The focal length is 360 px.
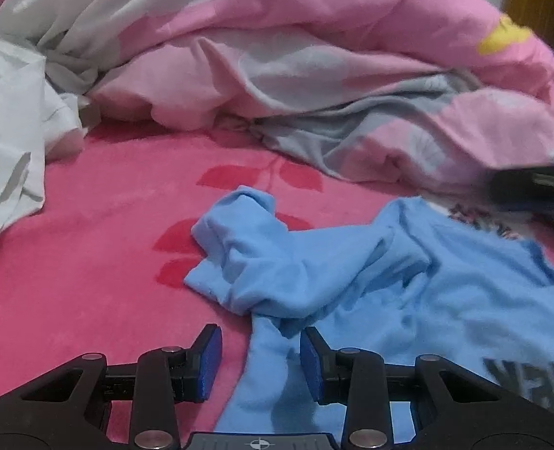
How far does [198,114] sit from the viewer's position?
33.1 centimetres

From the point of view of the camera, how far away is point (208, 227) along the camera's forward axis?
0.22 meters

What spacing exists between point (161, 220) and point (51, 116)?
0.13m

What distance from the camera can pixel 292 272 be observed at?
18.8 centimetres

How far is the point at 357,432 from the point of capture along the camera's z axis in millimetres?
62

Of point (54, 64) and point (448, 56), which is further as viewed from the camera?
point (448, 56)

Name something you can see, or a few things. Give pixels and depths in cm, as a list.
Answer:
- red blanket (67, 280): 17.1 cm
- blue T-shirt (467, 298): 22.6 cm

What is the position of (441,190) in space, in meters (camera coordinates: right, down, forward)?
(0.184, -0.040, 0.376)

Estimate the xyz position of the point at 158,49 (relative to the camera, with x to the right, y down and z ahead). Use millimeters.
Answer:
(-107, -164, 297)

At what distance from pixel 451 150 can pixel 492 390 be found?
33.3 cm

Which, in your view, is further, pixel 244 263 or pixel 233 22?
pixel 233 22

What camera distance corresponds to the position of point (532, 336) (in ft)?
0.70

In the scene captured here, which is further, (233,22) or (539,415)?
(233,22)

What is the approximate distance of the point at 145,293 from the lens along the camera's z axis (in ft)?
0.59

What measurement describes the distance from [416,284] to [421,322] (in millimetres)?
32

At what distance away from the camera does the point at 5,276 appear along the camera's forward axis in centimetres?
15.7

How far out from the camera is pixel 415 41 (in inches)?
13.59
